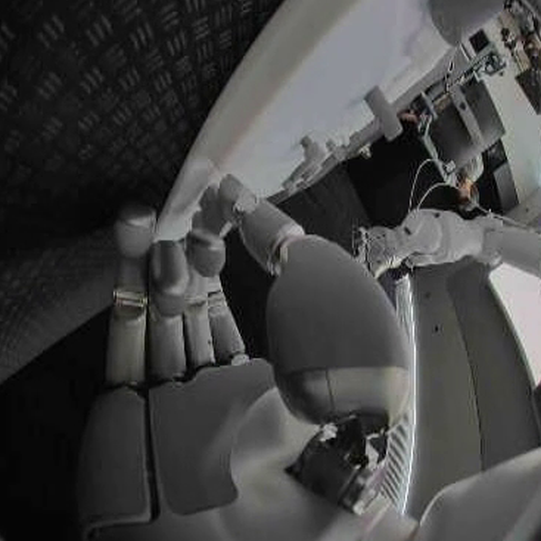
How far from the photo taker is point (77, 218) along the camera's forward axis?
2.37 inches

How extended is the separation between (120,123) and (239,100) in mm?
46

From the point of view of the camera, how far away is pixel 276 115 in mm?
78

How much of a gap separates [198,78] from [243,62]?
1.9cm

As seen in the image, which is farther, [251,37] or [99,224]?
[99,224]

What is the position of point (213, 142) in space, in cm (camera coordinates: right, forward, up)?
(-2.5, 7.9, 4.6)

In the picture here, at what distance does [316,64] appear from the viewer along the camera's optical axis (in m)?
0.057

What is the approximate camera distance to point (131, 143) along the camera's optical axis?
5.6cm

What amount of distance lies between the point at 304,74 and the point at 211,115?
42mm

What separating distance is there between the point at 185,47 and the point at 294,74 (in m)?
0.038

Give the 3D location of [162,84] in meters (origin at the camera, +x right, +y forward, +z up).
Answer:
(-0.034, 0.046, 0.048)

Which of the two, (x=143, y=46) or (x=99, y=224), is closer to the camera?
(x=143, y=46)

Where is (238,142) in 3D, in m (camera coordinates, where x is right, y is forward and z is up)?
(-0.014, 0.079, 0.045)

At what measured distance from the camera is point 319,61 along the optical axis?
0.184 ft

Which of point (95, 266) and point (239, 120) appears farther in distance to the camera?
point (95, 266)

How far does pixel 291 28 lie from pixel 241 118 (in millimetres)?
35

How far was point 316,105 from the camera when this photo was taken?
0.092 metres

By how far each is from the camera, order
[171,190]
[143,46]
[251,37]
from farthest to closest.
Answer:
1. [171,190]
2. [251,37]
3. [143,46]

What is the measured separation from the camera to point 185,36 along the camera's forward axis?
0.037m

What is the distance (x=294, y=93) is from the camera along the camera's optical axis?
6.8 centimetres

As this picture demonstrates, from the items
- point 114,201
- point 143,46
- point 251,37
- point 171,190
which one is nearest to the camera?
point 143,46

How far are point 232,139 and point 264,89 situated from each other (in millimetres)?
24

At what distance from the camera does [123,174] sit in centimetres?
6.5
